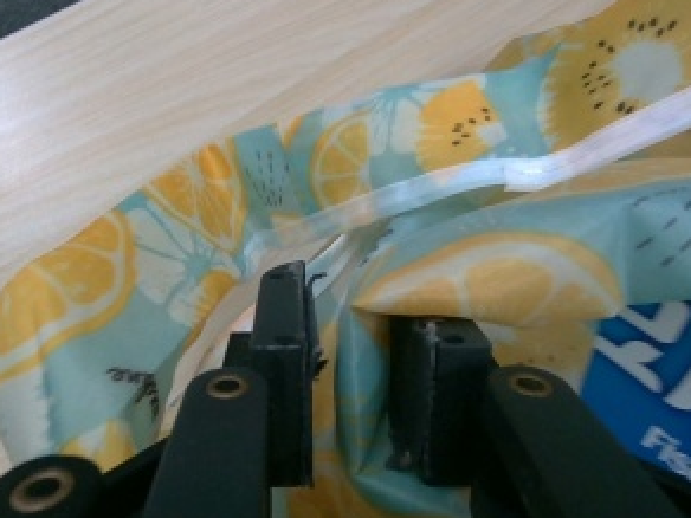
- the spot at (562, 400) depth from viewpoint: 7 centimeters
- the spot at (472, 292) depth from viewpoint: 9 centimeters
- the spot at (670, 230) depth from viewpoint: 9 centimeters
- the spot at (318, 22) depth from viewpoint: 27 centimeters
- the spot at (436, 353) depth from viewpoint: 8 centimeters
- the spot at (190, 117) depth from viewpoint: 24 centimeters
